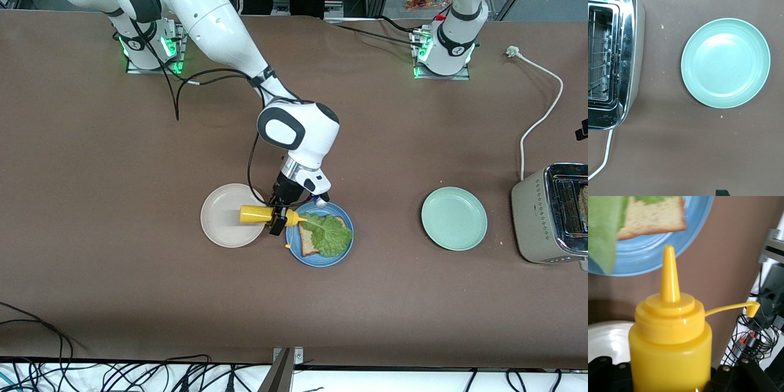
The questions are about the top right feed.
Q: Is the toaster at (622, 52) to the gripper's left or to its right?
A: left
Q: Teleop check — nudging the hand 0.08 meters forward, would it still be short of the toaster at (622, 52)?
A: yes
